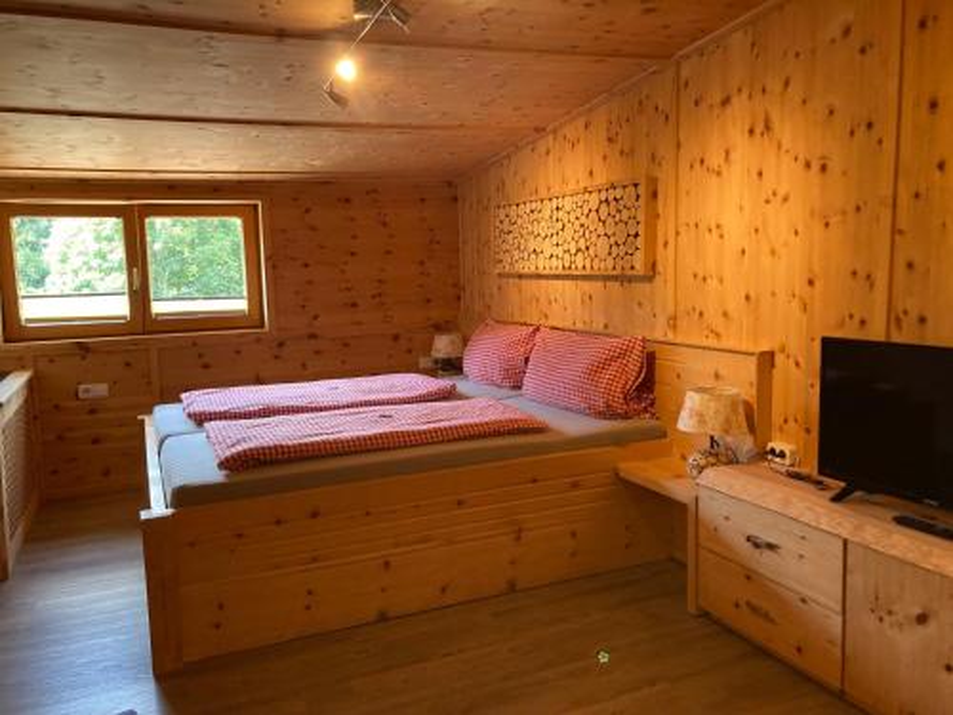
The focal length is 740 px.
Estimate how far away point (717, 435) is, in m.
2.667
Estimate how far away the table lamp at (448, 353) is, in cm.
504.7
